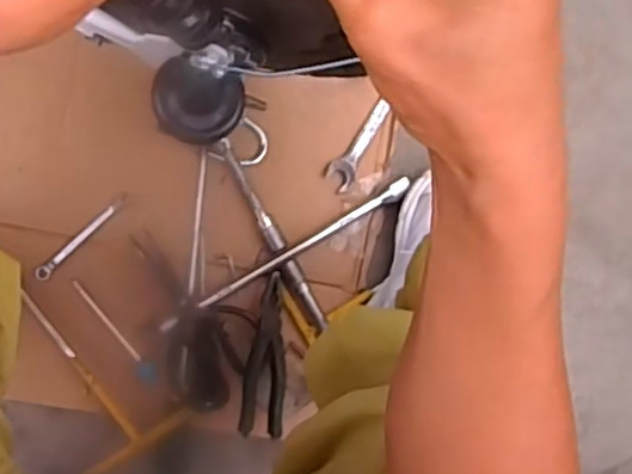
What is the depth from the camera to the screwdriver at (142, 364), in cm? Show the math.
Edges: (72, 285), (157, 378)
Physical size across the view ≈ 14.7 cm
Size in pixels = √((157 - 72)² + (378 - 285)²) = 126 px
Focal length ≈ 730 px
Depth = focal length × physical size / size in pixels = 730 × 14.7 / 126 = 85.2 cm
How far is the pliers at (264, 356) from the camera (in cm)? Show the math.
Edges: (277, 274), (267, 433)
Physical size across the view ≈ 18.3 cm
Size in pixels = √((277 - 267)² + (433 - 274)²) = 159 px
Depth = focal length × physical size / size in pixels = 730 × 18.3 / 159 = 84.0 cm
